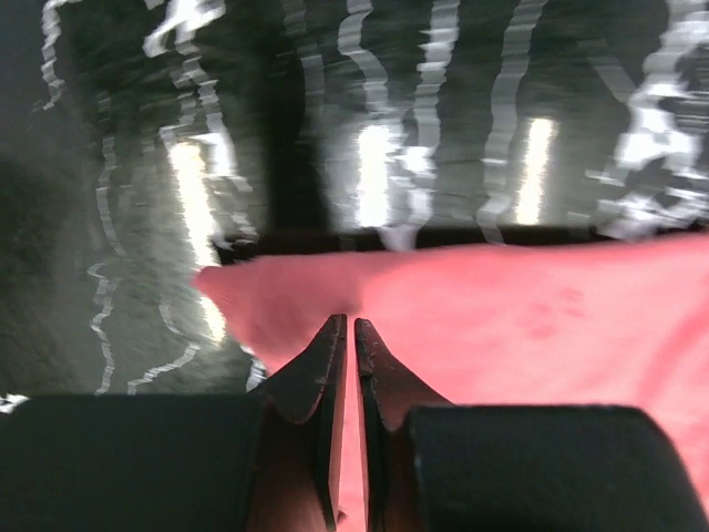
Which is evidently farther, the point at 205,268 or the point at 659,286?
the point at 659,286

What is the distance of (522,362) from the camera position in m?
0.185

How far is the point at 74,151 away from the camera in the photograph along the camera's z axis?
12.8 centimetres

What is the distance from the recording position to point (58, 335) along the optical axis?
15.6 cm

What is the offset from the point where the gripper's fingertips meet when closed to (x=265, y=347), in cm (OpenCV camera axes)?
(-3.2, 1.0, 1.4)

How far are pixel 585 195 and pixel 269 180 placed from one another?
11.6cm

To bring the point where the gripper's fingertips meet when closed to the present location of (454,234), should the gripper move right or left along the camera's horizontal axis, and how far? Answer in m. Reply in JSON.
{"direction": "right", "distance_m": 0.039}

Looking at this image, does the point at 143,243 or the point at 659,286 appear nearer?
the point at 143,243

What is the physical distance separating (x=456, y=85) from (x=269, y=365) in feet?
0.398

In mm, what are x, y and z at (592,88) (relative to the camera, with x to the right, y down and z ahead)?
(79, -61, 143)

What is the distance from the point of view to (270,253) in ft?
0.503

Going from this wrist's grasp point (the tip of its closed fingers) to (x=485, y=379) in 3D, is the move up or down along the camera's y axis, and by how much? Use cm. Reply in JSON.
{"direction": "down", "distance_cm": 2.8}

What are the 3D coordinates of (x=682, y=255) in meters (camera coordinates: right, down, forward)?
(0.131, -0.006, 0.171)

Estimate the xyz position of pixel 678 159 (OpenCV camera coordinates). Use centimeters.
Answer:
(12.1, -4.2, 16.0)

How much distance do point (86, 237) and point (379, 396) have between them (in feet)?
0.383

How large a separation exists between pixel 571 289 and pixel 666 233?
0.048 meters

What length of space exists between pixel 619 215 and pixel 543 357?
0.065 m

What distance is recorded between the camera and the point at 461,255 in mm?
155

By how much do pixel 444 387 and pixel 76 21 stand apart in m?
0.178

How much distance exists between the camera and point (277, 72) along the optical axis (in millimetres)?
127

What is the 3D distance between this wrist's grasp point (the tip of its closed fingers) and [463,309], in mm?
46

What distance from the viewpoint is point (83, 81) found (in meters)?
0.121

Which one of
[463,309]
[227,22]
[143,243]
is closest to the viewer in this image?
[227,22]

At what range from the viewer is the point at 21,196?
132 millimetres

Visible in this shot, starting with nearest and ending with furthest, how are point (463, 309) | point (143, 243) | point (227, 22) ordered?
point (227, 22), point (143, 243), point (463, 309)

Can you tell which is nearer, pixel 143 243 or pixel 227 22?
pixel 227 22

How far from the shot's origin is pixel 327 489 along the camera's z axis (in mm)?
87
